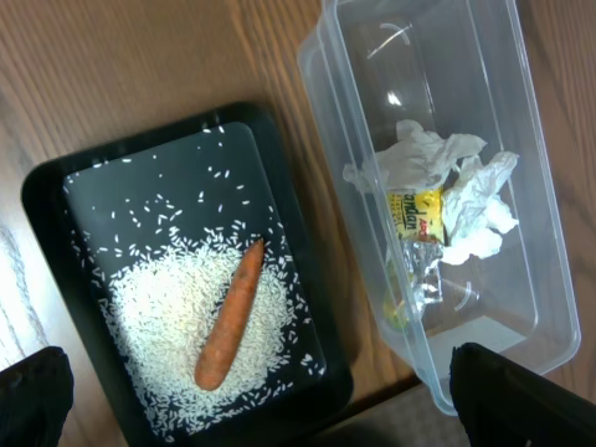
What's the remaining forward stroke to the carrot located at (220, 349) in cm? 17.7
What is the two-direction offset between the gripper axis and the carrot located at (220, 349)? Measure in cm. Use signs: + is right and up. [-2.9, -16.2]
